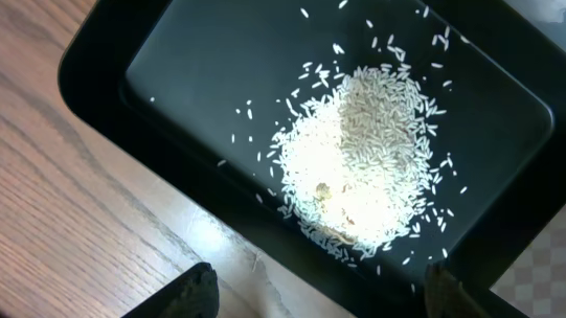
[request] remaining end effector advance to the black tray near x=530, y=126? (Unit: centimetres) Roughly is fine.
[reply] 14
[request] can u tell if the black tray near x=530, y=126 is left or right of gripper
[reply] right
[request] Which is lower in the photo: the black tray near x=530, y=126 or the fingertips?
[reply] the fingertips
